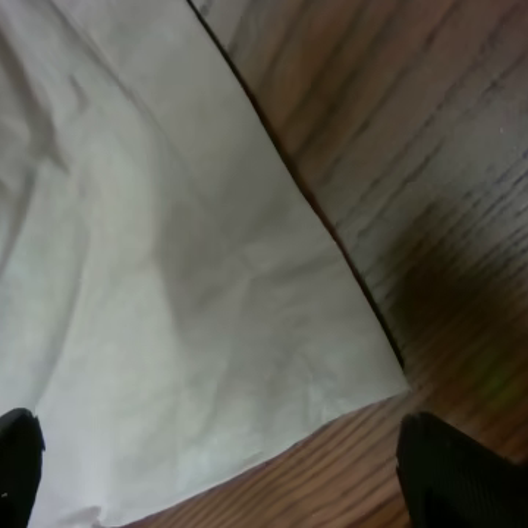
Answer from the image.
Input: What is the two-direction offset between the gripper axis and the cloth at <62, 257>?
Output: Left by 6 centimetres, then up by 0 centimetres.
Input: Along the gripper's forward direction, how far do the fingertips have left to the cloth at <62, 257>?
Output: 8 centimetres.
